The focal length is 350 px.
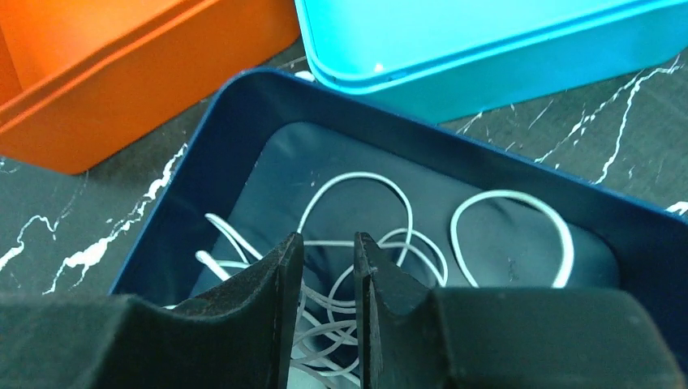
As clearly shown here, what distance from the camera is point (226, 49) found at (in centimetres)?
18.5

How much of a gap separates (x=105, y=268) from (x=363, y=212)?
0.490 feet

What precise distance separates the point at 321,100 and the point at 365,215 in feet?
0.20

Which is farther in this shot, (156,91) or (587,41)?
(156,91)

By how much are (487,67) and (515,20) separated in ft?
0.23

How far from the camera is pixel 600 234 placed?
15.3cm

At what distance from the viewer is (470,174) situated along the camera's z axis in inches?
6.17

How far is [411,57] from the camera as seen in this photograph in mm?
191

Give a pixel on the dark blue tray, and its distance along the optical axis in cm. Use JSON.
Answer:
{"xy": [191, 202], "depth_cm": 15.0}

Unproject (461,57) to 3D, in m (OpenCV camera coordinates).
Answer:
(0.044, -0.053, 0.132)

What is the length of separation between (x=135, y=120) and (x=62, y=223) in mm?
78

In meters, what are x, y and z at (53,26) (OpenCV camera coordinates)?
(-0.197, -0.116, 0.235)

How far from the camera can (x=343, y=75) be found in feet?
0.44

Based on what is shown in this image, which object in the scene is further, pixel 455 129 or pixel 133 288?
pixel 455 129

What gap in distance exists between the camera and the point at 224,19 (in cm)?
16.9

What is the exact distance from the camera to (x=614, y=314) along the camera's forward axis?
0.107 feet

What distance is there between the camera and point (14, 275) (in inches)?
8.05

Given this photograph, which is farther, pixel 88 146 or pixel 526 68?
pixel 88 146
